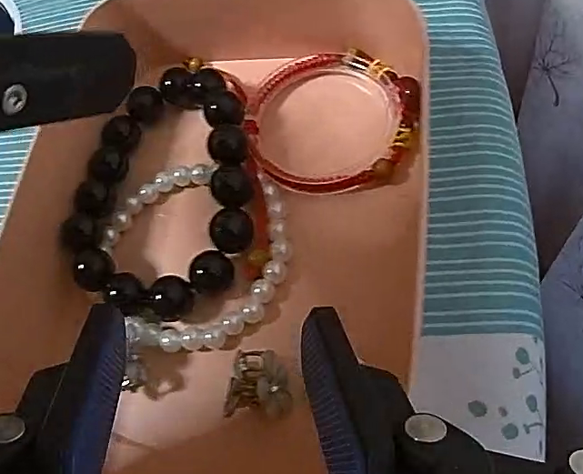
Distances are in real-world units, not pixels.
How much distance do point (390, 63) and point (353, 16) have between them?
2.3cm

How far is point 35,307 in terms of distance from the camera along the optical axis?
17.6 centimetres

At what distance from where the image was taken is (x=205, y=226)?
200 mm

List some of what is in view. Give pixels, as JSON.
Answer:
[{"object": "white pearl bracelet", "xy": [261, 291]}, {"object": "red string bracelet", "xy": [334, 127]}]

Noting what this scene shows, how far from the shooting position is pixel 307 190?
195 mm

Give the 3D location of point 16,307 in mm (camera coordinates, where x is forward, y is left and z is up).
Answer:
(168, 90, -25)

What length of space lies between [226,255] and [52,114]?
0.318 ft

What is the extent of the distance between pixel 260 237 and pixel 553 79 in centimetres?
39.9

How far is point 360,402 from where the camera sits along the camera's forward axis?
0.09 m

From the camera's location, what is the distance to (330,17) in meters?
0.20

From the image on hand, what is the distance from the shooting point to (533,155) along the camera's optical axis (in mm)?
555

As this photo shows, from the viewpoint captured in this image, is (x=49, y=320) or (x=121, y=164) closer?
(x=49, y=320)

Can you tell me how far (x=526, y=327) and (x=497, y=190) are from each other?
0.05 m

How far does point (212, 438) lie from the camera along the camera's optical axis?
0.17 m

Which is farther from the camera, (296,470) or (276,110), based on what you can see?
(276,110)

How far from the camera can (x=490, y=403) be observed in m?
0.16

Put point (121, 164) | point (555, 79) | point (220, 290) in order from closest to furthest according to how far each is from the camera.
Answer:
point (220, 290), point (121, 164), point (555, 79)

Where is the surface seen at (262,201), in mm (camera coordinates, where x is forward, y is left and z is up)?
(196, 10, 12)
